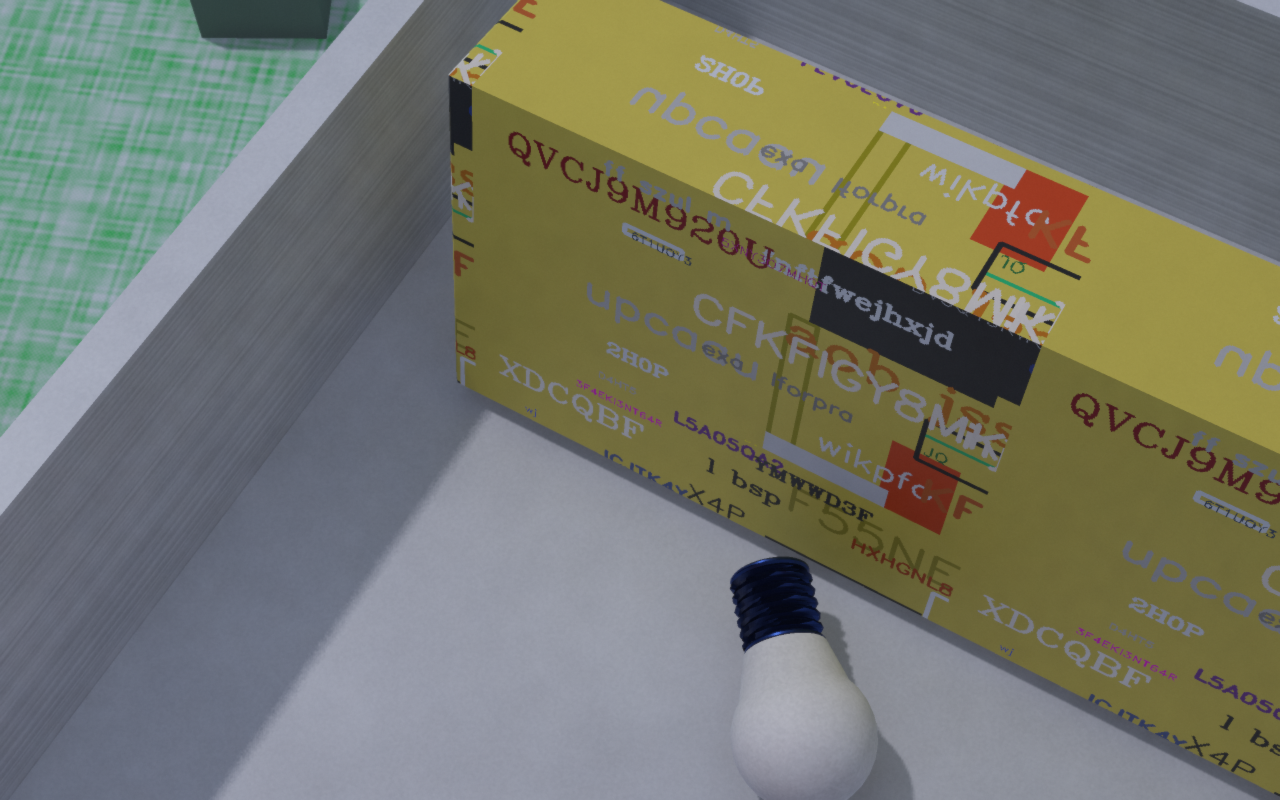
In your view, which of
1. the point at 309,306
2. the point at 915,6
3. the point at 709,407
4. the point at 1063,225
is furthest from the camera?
the point at 915,6

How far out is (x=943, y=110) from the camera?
0.461 metres

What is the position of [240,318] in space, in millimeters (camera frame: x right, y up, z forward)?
(-79, 16, 378)

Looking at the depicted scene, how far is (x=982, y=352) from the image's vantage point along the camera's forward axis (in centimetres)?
32.7

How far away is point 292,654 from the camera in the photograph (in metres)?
0.395

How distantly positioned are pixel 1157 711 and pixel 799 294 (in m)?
0.113

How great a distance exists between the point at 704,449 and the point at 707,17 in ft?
0.455

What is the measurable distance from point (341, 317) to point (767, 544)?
0.106 meters

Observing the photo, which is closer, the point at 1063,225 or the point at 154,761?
the point at 1063,225

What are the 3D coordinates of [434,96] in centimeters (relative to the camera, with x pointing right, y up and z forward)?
(-4.4, 6.5, 41.3)

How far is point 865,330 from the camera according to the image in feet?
1.110

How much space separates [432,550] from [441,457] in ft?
0.074

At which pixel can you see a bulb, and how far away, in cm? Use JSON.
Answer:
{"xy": [794, 692], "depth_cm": 36.1}

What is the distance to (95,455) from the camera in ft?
1.152

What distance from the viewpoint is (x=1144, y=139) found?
433 millimetres

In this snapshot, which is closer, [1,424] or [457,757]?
[457,757]

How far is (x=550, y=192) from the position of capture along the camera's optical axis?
0.357 meters

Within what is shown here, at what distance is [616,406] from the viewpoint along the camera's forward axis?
39.6 centimetres
